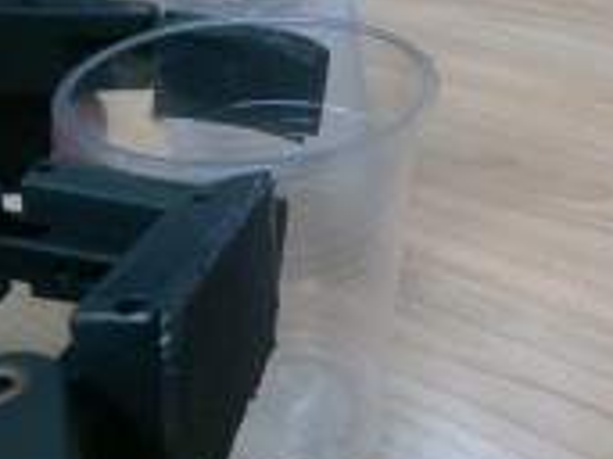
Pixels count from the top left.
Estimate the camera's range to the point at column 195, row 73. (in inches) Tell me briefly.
Looking through the camera, the point at column 195, row 73 is about 7.2 in away.

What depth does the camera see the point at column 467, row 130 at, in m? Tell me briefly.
Looking through the camera, the point at column 467, row 130 is about 0.332 m away.

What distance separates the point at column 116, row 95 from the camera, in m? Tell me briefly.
The distance from the camera to the point at column 116, row 95 is 0.174 m.

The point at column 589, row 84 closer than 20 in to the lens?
Yes

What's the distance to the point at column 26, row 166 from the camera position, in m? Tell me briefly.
From the viewpoint of this photo, the point at column 26, row 166 is 0.203 m away.

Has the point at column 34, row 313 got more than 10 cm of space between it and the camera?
Yes

